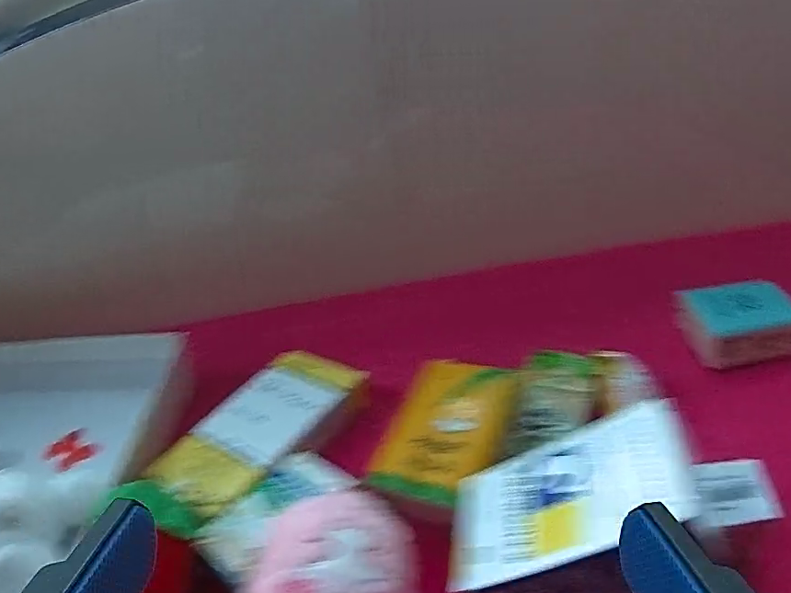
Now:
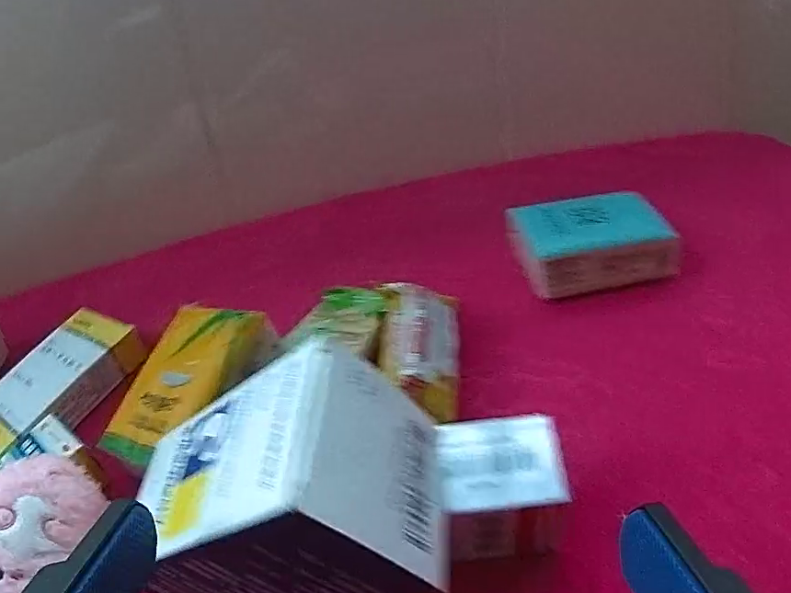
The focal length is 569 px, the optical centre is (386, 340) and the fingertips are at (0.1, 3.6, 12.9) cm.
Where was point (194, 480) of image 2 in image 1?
[559, 509]
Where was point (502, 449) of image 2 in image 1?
[731, 483]
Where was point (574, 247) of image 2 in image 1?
[738, 328]
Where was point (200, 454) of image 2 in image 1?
[555, 488]
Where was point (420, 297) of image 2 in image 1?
[634, 364]
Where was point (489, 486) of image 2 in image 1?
[730, 510]
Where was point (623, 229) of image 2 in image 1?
[770, 314]
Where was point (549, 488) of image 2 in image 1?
[768, 510]
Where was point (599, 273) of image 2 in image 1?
[754, 350]
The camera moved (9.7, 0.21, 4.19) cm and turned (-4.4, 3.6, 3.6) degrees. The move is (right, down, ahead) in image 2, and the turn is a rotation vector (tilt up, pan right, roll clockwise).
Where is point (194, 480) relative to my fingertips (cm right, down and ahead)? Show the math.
Match in image 1: (559, 509)
Lens distortion: too large to triangulate
Depth ≈ 13.6 cm
Right of the camera ≈ -4.9 cm
Down from the camera ≈ 3.6 cm
From the fingertips = (right, down, depth) - fingertips = (-4.9, 3.6, 13.6) - (0.1, 3.6, 12.9) = (-5.0, 0.0, 0.7) cm
Between the fingers? no
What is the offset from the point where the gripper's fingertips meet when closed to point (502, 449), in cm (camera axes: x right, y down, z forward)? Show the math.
Match in image 1: (731, 483)
Lens distortion: too large to triangulate
Depth ≈ 16.5 cm
Right of the camera = (x - centre x) * depth / focal length = (502 - 386) * 16.5 / 569 = 3.4 cm
Down from the camera = (y - centre y) * depth / focal length = (449 - 340) * 16.5 / 569 = 3.2 cm
From the fingertips = (right, down, depth) - fingertips = (3.4, 3.2, 16.5) - (0.1, 3.6, 12.9) = (3.3, -0.4, 3.6) cm
Between the fingers? no
